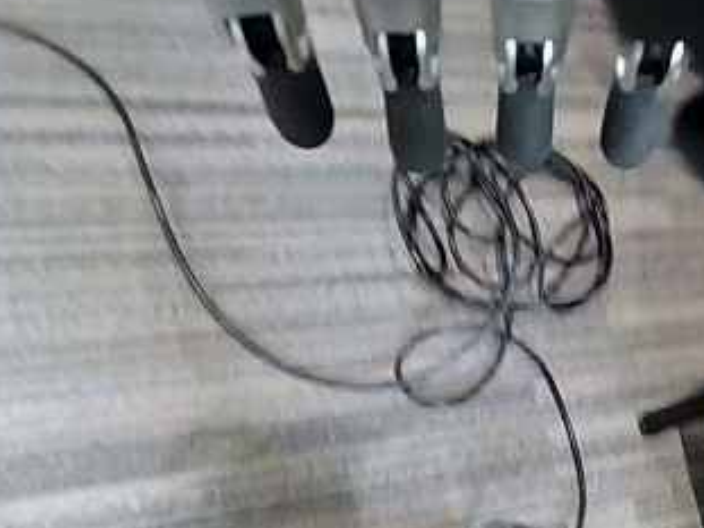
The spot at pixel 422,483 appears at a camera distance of 52.9cm.
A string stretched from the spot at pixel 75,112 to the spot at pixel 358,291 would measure 24.3cm.
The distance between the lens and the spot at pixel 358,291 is 58.4cm.
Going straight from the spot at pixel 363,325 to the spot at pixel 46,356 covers 22.0cm.
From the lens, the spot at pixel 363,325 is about 57.3cm away.
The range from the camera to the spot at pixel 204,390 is 54.2cm.
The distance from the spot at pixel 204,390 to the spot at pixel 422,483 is 17.4cm.
